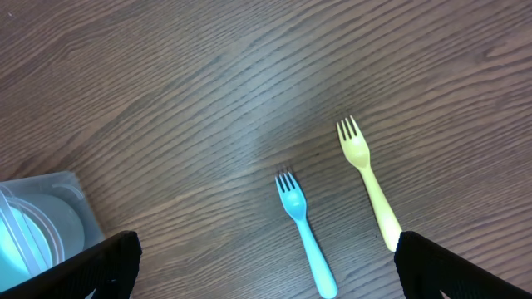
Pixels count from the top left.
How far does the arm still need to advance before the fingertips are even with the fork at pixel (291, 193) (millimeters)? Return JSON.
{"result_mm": 176}
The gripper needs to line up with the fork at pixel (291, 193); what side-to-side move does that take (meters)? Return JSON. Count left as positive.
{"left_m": -0.029}
